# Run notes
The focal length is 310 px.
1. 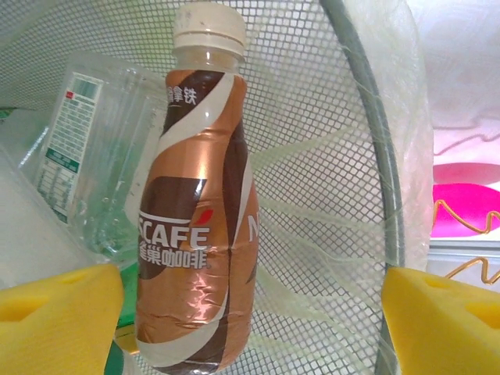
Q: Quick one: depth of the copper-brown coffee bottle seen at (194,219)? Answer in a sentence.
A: In camera coordinates, the copper-brown coffee bottle seen at (194,219) has a depth of 5.0 inches.
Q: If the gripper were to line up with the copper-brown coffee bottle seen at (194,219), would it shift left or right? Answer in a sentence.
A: The lateral correction needed for the copper-brown coffee bottle seen at (194,219) is to the left.
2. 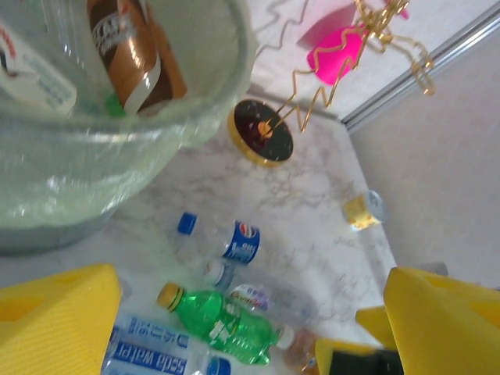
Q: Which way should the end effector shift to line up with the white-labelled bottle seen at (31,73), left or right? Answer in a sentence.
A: The white-labelled bottle seen at (31,73) is positioned to the gripper's left.
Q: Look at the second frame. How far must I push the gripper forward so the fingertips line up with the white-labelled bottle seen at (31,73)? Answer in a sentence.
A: The forward offset of the white-labelled bottle seen at (31,73) from the gripper's fingertips along the gripper's pointing direction is 5.4 inches.
